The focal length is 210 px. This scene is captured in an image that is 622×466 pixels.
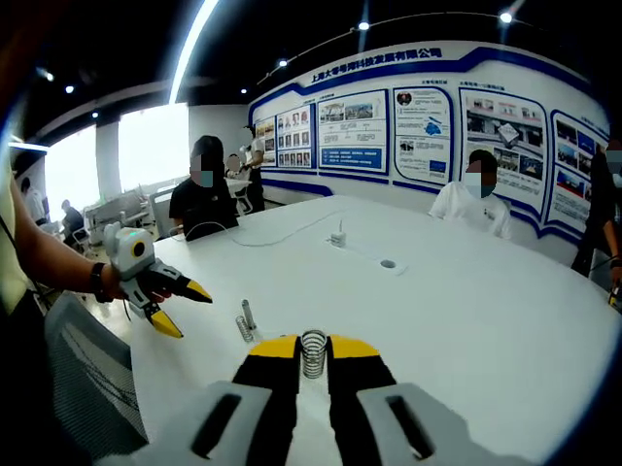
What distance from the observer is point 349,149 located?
2.502 metres

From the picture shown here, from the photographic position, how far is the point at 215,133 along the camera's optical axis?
388.5cm

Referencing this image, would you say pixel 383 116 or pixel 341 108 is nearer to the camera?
pixel 383 116

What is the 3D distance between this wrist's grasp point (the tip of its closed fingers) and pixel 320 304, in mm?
256

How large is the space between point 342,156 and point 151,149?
153.66 inches

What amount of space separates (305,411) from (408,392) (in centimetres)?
20.9

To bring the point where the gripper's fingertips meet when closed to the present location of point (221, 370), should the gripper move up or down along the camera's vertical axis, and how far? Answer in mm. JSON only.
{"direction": "down", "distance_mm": 127}

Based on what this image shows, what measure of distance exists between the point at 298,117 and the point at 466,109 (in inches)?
102.04

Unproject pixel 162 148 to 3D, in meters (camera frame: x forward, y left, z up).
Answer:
(3.138, 3.224, 1.956)

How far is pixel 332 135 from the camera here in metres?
2.616

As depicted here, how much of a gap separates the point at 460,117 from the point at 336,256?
1.971 m

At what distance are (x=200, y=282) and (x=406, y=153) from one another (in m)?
2.238

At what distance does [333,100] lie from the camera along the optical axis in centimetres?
237.0

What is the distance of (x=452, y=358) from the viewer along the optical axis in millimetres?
222

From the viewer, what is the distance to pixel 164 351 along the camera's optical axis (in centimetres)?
23.6

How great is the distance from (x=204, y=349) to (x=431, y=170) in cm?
225.5

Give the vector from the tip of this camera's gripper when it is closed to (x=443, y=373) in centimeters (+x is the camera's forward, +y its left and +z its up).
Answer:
(7.8, -18.2, -13.1)

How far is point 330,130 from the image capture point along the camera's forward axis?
2.604 metres

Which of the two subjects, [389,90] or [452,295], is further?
[389,90]

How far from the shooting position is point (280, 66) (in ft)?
8.638

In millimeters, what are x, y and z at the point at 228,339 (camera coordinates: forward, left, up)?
(286, 140, -163)

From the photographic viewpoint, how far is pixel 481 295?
34.3cm

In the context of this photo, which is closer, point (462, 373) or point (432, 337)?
point (462, 373)

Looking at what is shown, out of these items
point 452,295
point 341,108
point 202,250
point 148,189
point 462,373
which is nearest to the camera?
point 462,373

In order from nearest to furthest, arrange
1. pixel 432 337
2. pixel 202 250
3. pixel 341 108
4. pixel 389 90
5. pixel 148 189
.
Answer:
pixel 432 337
pixel 202 250
pixel 389 90
pixel 341 108
pixel 148 189

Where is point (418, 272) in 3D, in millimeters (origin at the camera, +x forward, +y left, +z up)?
(458, -258, -81)

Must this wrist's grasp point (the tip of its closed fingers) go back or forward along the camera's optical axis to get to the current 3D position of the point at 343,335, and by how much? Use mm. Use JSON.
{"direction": "forward", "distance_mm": 173}
